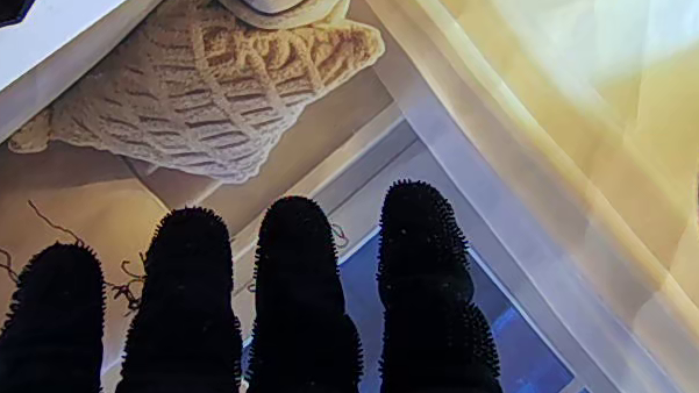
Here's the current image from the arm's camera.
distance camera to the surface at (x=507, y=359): 56 cm
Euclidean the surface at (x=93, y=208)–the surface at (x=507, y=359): 37 cm
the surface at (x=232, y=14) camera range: 55 cm
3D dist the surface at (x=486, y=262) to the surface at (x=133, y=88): 34 cm
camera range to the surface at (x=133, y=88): 53 cm
